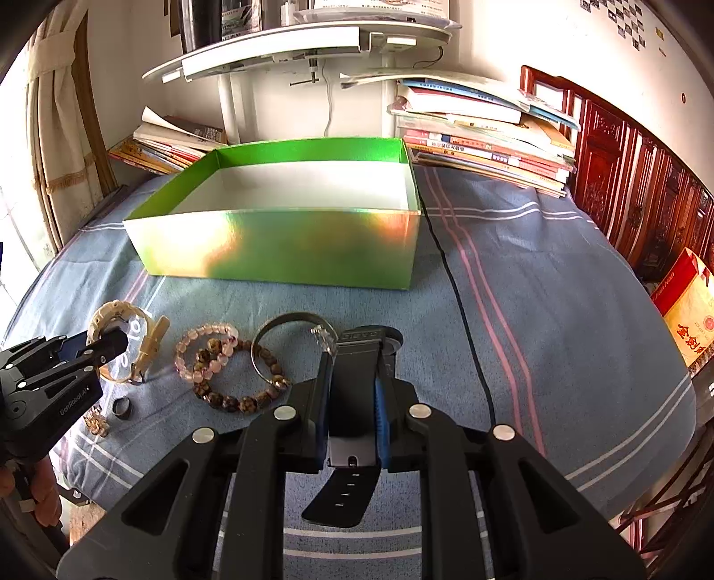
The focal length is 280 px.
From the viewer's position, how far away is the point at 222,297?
0.226 m

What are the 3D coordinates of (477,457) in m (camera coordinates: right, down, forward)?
(0.035, 0.047, 0.061)

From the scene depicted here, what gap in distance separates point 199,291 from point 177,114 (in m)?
0.618

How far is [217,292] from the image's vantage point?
0.230 m

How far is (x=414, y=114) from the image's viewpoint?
345 millimetres

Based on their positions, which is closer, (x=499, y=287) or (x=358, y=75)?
(x=499, y=287)

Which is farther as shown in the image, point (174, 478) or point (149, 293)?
point (149, 293)

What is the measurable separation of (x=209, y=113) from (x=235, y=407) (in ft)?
2.258

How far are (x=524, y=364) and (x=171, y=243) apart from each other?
0.311 metres

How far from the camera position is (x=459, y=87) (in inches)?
11.39

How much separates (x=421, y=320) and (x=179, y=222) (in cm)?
21.2

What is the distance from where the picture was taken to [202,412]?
15.1 cm

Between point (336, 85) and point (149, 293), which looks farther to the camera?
point (336, 85)

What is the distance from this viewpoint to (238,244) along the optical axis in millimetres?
205

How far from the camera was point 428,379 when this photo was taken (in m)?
0.169

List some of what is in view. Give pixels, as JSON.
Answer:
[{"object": "red-yellow carton", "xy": [690, 308]}]

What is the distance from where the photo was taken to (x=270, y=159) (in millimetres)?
346

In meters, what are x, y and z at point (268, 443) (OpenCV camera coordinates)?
(-0.022, 0.040, 0.062)
